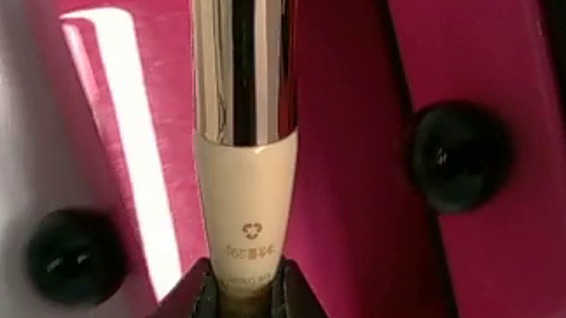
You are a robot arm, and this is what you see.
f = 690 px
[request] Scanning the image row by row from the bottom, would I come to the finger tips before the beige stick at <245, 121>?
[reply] Yes.
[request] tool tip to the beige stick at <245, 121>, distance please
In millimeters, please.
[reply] From the end effector fingertips to the beige stick at <245, 121> it is 50 mm.
